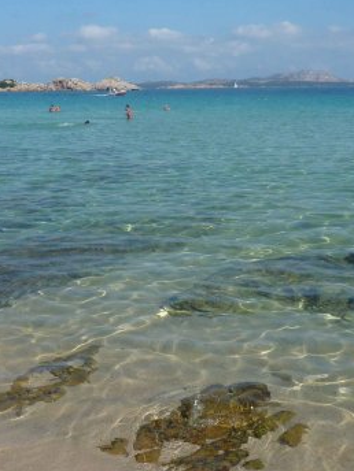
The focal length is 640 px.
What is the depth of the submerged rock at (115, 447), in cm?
562.1
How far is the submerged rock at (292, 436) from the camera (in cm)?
579.3
